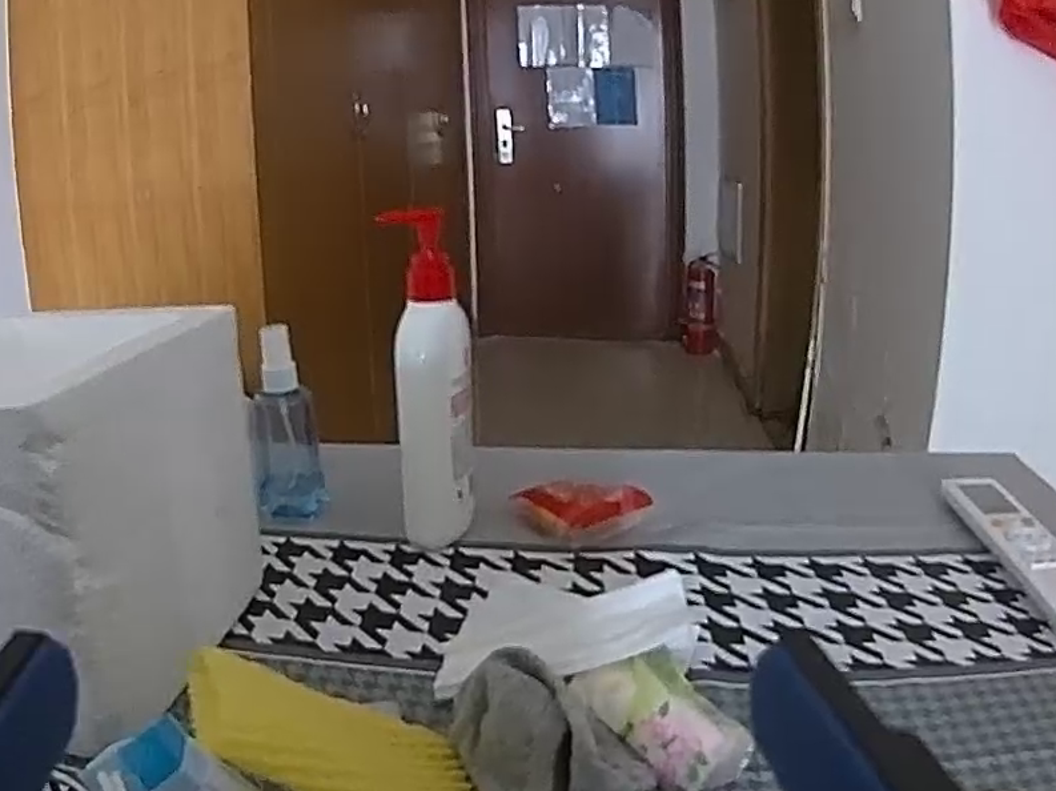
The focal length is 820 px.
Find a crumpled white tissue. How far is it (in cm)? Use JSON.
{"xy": [578, 619], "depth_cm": 34.1}
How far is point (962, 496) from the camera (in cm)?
45.9
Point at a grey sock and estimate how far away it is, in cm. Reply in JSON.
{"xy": [545, 739], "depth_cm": 27.6}
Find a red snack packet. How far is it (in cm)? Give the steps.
Pixel: (581, 506)
Opposite edges: (514, 508), (643, 513)
Apparent span = √((643 - 514)² + (513 - 508)²) = 129 px
True span ≈ 8.2 cm
Distance = focal length · true span / apparent span = 820 · 8.2 / 129 = 52.1 cm
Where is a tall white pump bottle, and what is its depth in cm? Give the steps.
Pixel: (438, 406)
Opposite edges: (418, 207), (448, 545)
Apparent span = √((448 - 418)² + (545 - 207)²) = 339 px
True span ≈ 20.1 cm
Distance = focal length · true span / apparent span = 820 · 20.1 / 339 = 48.6 cm
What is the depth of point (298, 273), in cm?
175.3
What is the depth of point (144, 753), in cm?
20.4
